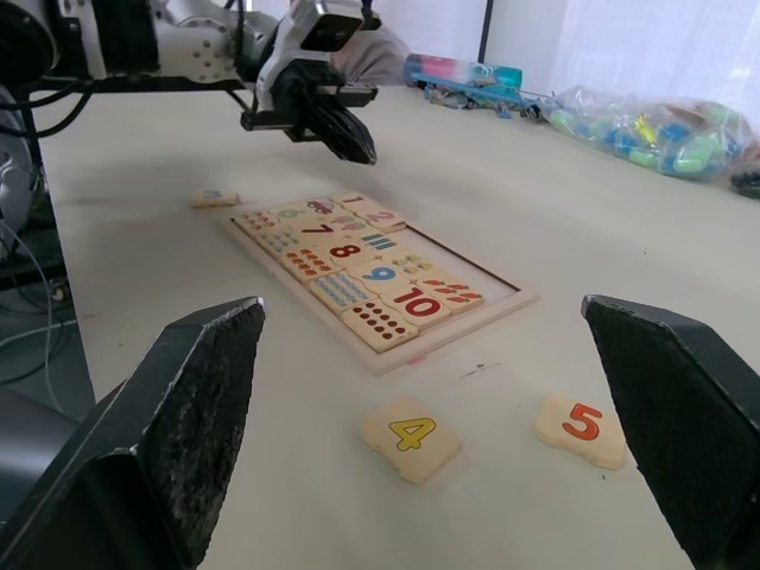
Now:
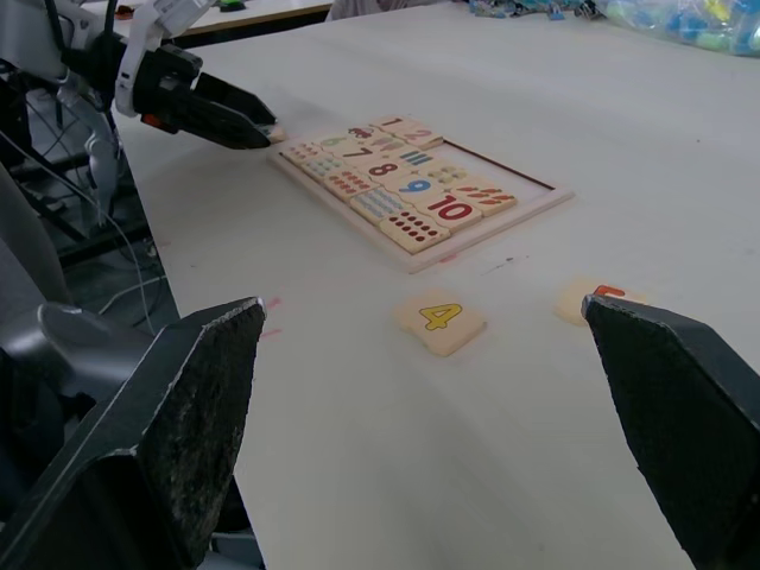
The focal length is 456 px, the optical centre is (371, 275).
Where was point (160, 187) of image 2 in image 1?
[91, 244]
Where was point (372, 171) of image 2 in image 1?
[333, 252]
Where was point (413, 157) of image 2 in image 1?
[376, 240]
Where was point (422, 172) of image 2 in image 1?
[386, 259]
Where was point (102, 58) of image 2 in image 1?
moved
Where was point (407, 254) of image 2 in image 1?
[373, 353]
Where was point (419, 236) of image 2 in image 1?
[386, 333]
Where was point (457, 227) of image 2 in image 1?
[425, 325]
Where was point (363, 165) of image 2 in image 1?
[324, 244]
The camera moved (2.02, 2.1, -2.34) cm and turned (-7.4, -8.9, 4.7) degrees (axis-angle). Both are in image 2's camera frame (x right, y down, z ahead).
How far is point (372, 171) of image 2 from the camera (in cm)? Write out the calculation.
Same point in image 1: (333, 252)
Lens distortion: small
With the camera's turn undone = (333, 252) rotated by (7.4, 8.9, -4.7) degrees = (400, 193)
Shift in x = 400 - 372 = 28 px
Pixels from centre = 400 - 371 = 29 px
Depth = (focal length * move right - pixels from centre * move ahead) / shift = (456 * 2.02 - 29 * (-2.34)) / 28 = (921.12 - (-67.86)) / 28 = 988.98 / 28 = 35.3 cm
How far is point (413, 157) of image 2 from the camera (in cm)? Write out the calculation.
Same point in image 1: (376, 240)
Lens distortion: small
With the camera's turn undone = (376, 240) rotated by (7.4, 8.9, -4.7) degrees = (443, 176)
Shift in x = 443 - 413 = 30 px
Pixels from centre = 443 - 371 = 72 px
Depth = (focal length * move right - pixels from centre * move ahead) / shift = (456 * 2.02 - 72 * (-2.34)) / 30 = (921.12 - (-168.48)) / 30 = 1089.6 / 30 = 36.3 cm
